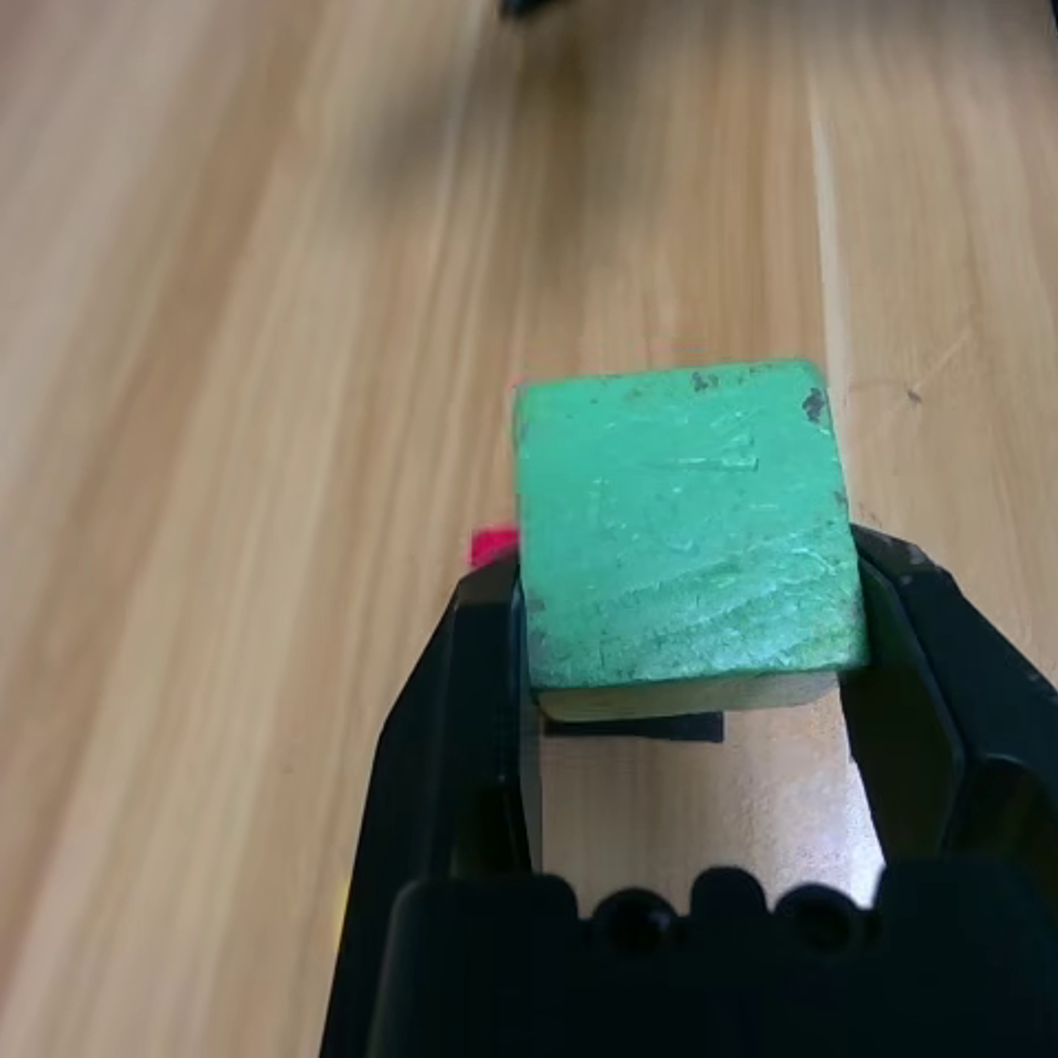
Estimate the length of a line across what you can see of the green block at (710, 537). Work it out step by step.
True size: about 4.3 cm
Edge pixels: (521, 555), (846, 525)
Apparent size = sqrt((846 - 521)^2 + (555 - 525)^2) = 326 px
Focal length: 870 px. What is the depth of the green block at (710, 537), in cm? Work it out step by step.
Depth = focal length * true size / apparent size = 870 * 4.3 / 326 = 11.5 cm
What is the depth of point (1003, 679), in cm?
9.1
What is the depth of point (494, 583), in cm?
11.8
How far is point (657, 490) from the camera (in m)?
0.119
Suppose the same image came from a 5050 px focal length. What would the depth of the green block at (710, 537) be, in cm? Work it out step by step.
Depth = focal length * true size / apparent size = 5050 * 4.3 / 326 = 66.6 cm
